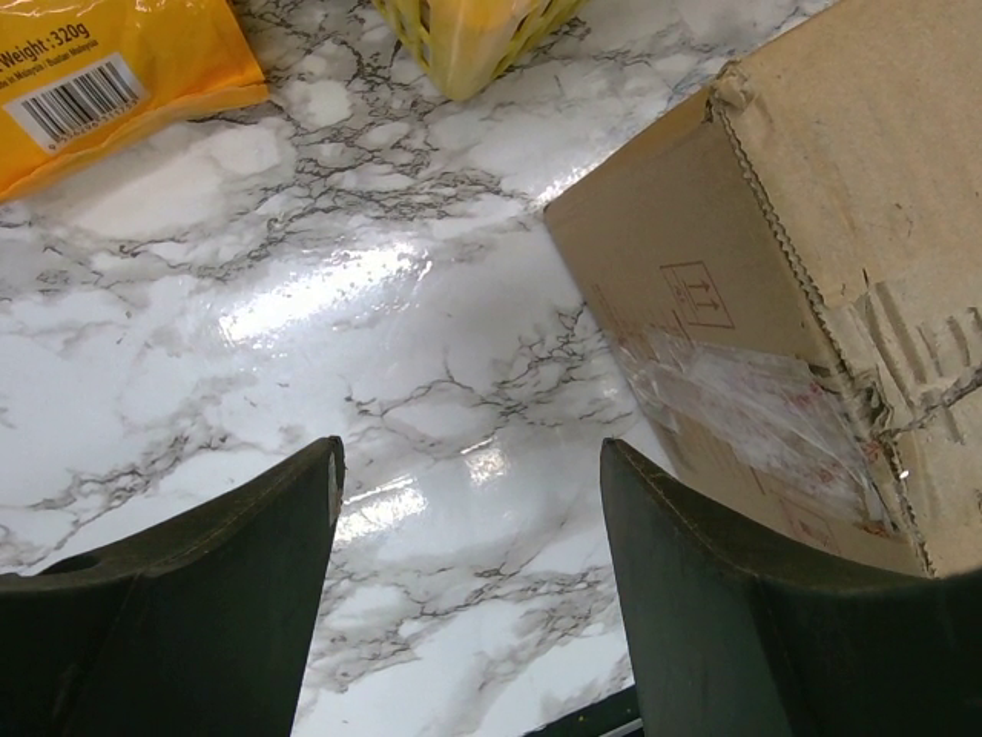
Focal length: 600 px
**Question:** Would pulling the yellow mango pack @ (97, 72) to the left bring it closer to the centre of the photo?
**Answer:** no

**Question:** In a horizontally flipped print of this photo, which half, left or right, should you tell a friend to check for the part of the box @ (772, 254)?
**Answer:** left

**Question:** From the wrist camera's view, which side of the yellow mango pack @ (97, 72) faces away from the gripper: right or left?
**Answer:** left

